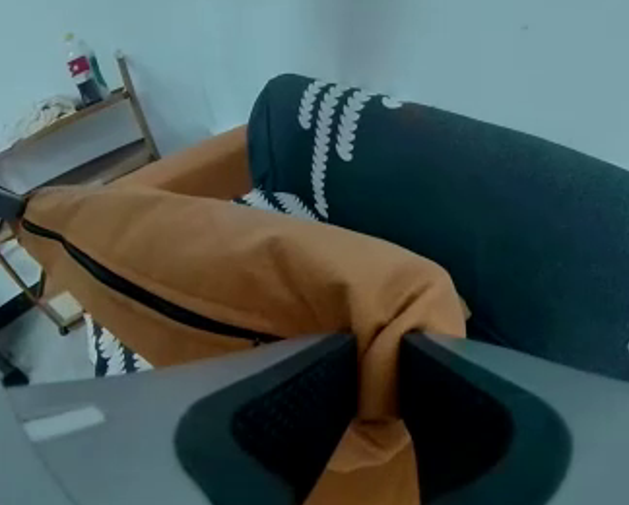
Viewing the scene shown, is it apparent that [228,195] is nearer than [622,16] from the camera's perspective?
No

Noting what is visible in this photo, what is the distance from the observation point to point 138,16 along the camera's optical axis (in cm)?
84.6

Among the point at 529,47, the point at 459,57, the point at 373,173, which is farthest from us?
the point at 373,173

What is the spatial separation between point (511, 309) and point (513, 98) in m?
0.27

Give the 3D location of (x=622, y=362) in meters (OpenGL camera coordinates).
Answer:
(0.338, -0.153, -0.226)

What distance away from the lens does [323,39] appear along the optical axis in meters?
0.48

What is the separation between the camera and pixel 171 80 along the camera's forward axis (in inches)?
41.75

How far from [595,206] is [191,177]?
29.45 inches

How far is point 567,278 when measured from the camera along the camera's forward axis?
25.6 centimetres

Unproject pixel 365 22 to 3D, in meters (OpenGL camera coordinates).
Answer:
(0.067, 0.367, -0.378)

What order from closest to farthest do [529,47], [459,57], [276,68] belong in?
[529,47] → [459,57] → [276,68]

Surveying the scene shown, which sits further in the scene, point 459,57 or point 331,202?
point 331,202

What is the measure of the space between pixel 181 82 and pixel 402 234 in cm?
115.7

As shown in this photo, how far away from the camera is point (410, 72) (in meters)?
0.37

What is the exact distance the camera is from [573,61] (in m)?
0.18

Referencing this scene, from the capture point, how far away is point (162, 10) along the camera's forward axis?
87.2cm

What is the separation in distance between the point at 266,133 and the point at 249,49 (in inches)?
11.84

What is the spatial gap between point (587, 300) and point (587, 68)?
258 millimetres

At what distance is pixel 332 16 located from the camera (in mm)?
426

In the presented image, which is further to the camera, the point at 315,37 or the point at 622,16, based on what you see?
the point at 315,37

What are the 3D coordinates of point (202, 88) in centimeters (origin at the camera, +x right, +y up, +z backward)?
(-50.0, 65.9, -112.0)

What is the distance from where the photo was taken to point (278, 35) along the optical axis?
1.934 ft

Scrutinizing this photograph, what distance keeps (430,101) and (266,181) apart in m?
0.47
